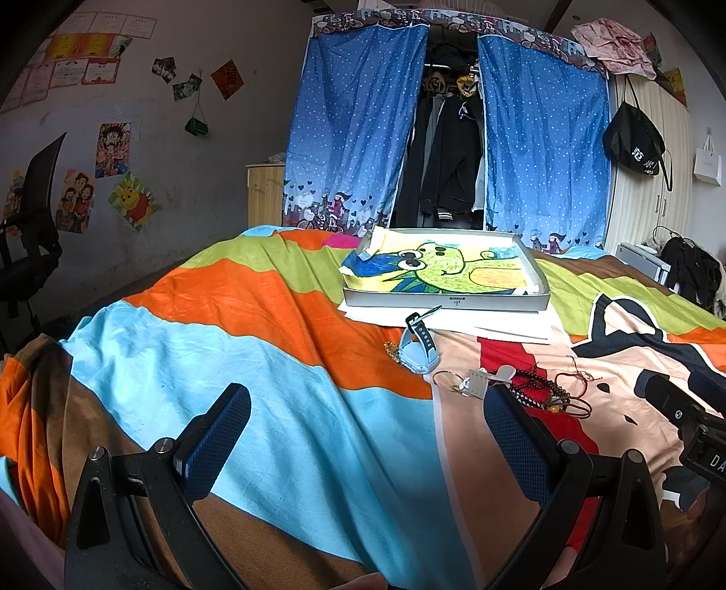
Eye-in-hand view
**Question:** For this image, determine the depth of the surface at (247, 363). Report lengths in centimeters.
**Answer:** 28.2cm

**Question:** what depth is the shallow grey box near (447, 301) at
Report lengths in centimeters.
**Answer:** 41.5cm

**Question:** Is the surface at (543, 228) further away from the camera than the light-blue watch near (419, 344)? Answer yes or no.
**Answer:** yes

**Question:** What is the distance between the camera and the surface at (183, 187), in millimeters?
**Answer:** 1671mm

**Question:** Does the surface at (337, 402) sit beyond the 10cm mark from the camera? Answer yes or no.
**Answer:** yes

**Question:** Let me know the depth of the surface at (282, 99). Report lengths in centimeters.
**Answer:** 229.1cm

